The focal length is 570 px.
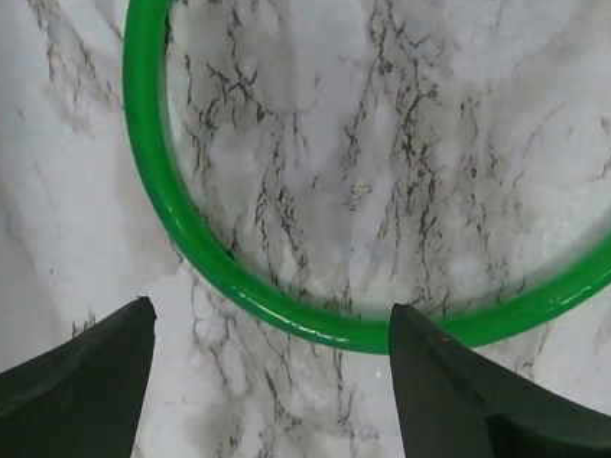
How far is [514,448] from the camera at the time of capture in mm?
65

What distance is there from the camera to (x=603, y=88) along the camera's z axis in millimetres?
179

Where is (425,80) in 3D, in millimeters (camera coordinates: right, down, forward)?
(39, -48, 184)

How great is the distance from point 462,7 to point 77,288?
0.564 feet

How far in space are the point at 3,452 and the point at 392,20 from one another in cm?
15.9

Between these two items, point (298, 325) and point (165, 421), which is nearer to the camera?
point (298, 325)

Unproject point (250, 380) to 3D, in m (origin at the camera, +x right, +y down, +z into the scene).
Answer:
(-0.022, 0.060, 0.224)

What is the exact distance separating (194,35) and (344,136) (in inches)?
2.36

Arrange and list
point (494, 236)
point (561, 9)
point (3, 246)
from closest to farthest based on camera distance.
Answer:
point (561, 9) < point (494, 236) < point (3, 246)

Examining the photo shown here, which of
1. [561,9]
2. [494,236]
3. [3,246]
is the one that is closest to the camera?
[561,9]

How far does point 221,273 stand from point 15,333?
99 mm

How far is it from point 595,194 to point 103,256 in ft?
0.581

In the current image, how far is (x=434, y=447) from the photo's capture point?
0.101 meters

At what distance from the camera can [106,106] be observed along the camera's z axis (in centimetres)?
19.9

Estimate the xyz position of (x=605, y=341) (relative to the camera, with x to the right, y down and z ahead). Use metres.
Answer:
(0.108, 0.040, 0.202)

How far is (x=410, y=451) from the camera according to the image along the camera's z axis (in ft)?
0.399

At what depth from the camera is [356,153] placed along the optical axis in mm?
193

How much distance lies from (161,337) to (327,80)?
0.386 feet

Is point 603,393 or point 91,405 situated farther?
point 603,393

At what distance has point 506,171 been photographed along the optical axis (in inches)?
7.46

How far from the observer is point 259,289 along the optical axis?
0.204 metres

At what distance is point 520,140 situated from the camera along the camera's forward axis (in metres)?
0.186
